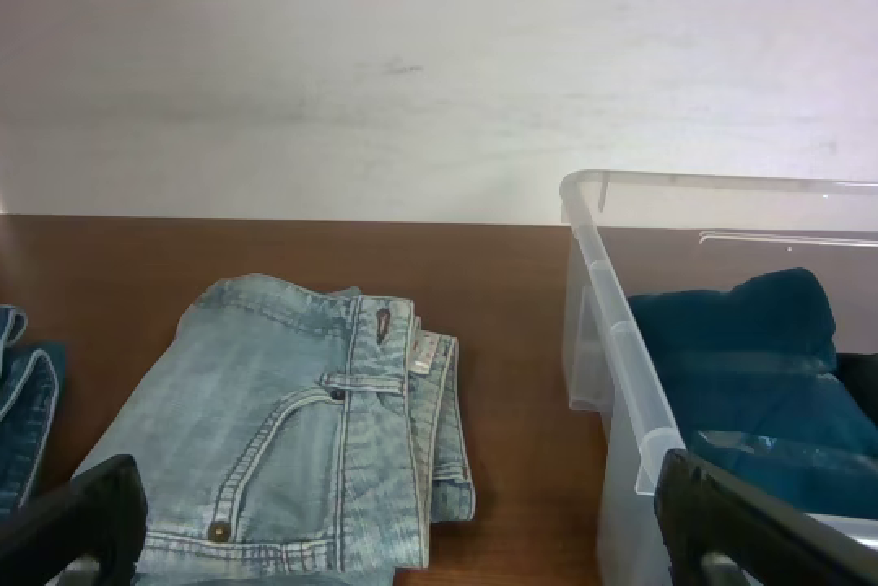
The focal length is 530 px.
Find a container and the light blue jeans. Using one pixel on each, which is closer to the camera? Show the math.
Container: pixel (675, 233), depth ≈ 36.2 cm
Light blue jeans: pixel (282, 425), depth ≈ 29.7 cm
Compare the depths: 29.7 < 36.2
Closer: light blue jeans
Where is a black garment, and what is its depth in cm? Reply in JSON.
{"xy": [867, 373], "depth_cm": 25.9}
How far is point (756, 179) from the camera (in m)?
0.348
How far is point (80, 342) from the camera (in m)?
0.425
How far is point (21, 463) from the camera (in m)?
0.280
